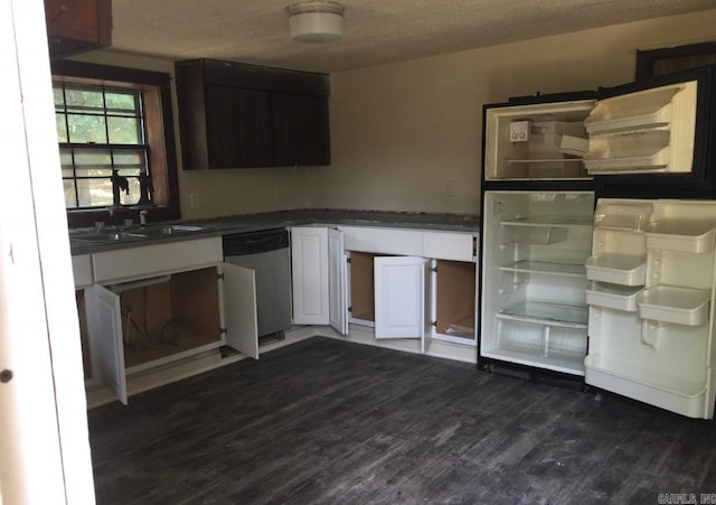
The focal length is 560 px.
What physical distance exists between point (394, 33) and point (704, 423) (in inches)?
108

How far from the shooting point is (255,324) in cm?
348

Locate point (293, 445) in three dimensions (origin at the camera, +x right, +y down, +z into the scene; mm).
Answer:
(-303, 907, 2631)

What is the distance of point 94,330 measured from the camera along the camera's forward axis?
3.06 m

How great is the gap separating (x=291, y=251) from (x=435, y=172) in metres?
1.30

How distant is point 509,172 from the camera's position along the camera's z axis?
11.6 feet

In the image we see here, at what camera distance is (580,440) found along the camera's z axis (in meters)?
2.63

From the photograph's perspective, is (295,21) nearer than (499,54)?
Yes

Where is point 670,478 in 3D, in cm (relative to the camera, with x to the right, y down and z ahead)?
(128, 93, 229)

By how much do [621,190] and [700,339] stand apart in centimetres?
83

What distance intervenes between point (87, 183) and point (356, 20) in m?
2.05

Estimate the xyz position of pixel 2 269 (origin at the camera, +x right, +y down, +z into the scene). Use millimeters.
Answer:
(-282, 13, 443)

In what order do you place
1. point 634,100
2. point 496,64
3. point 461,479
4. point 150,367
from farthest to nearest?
1. point 496,64
2. point 150,367
3. point 634,100
4. point 461,479

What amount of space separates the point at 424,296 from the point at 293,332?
112 cm

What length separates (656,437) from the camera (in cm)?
265

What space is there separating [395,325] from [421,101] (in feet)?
5.85

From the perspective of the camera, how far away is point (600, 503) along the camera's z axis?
6.99ft

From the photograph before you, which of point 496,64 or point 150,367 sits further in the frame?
point 496,64

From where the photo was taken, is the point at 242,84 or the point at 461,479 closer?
the point at 461,479

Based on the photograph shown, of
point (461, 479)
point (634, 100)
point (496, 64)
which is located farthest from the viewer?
point (496, 64)

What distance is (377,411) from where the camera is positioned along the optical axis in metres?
2.98

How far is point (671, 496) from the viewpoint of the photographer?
2.16 m

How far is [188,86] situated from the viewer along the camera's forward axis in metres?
4.03
